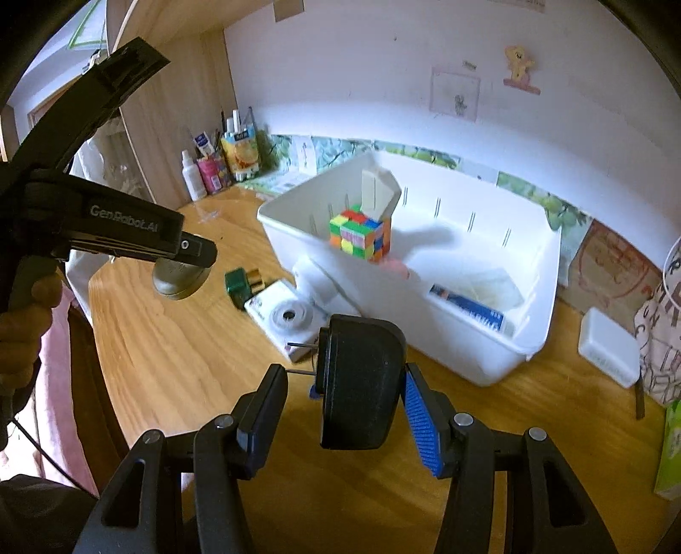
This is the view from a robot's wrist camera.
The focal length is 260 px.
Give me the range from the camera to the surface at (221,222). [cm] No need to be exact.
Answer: Approx. 45 centimeters.
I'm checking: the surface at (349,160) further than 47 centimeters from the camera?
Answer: No.
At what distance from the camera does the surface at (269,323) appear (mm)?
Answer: Approx. 255 millimeters.
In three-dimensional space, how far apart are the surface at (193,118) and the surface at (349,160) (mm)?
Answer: Approx. 437 millimeters.
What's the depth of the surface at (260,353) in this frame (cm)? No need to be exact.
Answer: Approx. 26 centimeters.
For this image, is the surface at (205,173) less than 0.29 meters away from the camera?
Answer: No.
